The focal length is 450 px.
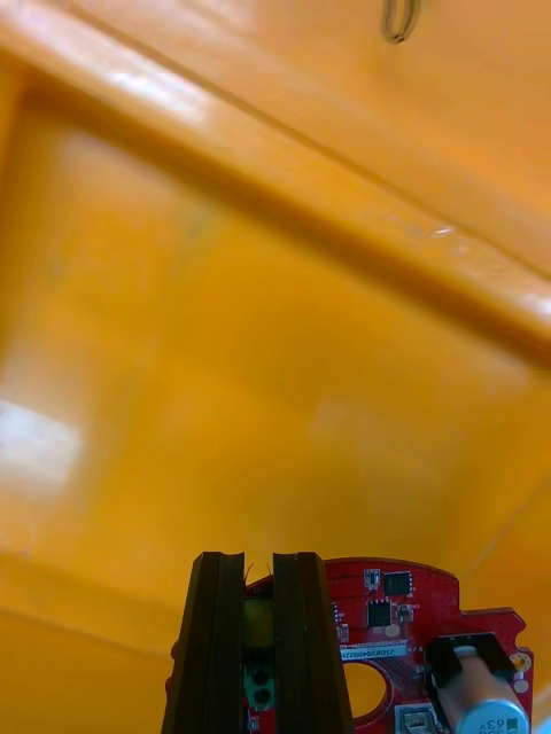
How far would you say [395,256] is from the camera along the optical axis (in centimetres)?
13.5

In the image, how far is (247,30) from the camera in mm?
166

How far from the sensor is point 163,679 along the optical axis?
270 mm

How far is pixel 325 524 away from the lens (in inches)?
9.64

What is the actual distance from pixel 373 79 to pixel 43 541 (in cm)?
27.2

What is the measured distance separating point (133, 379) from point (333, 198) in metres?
0.128

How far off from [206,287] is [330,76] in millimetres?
96

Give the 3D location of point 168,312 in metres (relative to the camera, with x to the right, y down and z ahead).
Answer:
(-0.043, -0.019, 0.201)

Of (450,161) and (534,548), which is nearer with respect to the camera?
(450,161)

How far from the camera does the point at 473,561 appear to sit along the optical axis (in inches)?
10.19

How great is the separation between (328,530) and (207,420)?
0.094 metres

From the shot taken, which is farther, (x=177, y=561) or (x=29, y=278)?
(x=177, y=561)

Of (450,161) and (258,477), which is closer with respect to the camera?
(450,161)

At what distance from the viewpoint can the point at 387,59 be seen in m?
0.171

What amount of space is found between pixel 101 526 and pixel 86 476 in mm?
32

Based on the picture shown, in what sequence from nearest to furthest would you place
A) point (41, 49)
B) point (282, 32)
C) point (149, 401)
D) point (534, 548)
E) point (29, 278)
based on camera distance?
1. point (41, 49)
2. point (282, 32)
3. point (29, 278)
4. point (149, 401)
5. point (534, 548)

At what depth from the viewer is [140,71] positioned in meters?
0.115

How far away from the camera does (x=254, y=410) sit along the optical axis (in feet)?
0.719

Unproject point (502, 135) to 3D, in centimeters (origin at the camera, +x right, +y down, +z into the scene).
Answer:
(9.7, -9.0, 18.2)

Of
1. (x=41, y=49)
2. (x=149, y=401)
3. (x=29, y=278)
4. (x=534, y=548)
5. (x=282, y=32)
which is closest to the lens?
(x=41, y=49)

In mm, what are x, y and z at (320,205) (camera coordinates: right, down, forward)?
(16, -43, 129)

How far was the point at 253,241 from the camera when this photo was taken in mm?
192

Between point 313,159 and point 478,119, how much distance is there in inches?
3.94
